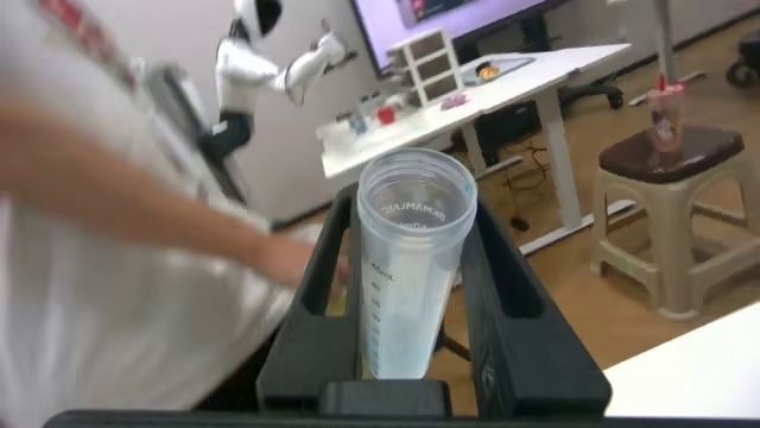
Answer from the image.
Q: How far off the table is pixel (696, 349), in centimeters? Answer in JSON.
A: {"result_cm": 0.0}
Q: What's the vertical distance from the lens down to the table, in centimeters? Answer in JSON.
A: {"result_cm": 34.9}
